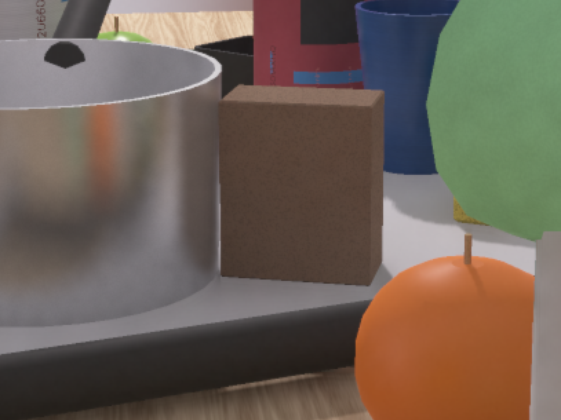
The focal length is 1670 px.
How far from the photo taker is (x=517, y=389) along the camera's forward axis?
21.38 inches

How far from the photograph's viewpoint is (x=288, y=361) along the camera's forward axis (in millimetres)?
638

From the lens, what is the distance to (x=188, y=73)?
2.656ft

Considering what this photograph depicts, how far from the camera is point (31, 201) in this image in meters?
0.692

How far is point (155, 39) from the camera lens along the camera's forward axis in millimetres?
1406

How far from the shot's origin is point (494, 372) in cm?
54.1

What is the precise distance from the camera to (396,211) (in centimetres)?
88.1

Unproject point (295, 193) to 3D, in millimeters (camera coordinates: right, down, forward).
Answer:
(7, -7, 756)

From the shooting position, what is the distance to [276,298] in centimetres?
74.5

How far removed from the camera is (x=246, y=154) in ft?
2.479

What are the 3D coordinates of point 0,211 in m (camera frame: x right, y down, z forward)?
(-0.116, 0.001, 0.693)
